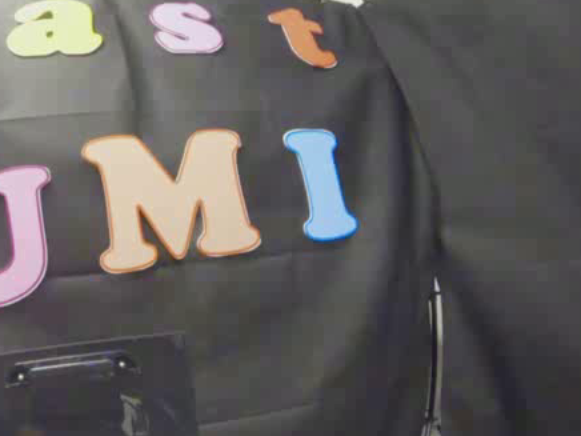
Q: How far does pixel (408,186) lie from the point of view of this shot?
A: 123 cm
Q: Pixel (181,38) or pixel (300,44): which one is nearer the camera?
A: pixel (181,38)
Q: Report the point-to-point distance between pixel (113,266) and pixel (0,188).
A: 29 cm
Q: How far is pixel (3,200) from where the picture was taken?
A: 71 cm
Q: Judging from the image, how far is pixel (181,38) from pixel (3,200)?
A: 65 cm
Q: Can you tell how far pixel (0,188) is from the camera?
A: 71 cm
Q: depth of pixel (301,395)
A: 91 cm
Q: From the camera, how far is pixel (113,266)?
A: 78 cm
